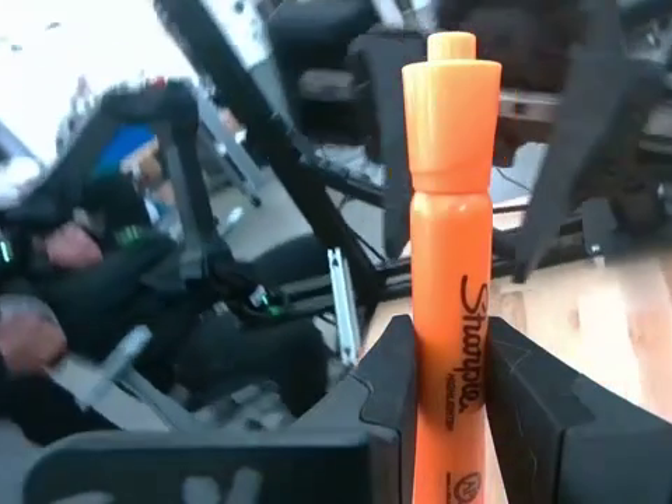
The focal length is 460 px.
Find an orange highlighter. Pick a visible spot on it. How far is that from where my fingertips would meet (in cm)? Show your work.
Where the fingertips would meet: at (449, 330), depth ≈ 10.9 cm
Orange highlighter: at (451, 84), depth ≈ 7.7 cm
Ahead = object depth - fingertip depth = 7.7 - 10.9 = -3.2 cm
Right of the fingertips ≈ -0.3 cm
Down from the fingertips ≈ -4.7 cm
Total distance = sqrt(ahead^2 + right^2 + down^2) = sqrt((-3.2)^2 + (-0.3)^2 + (-4.7)^2) = 5.7 cm
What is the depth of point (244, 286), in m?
0.730
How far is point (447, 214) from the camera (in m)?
0.082
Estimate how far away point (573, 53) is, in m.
0.155
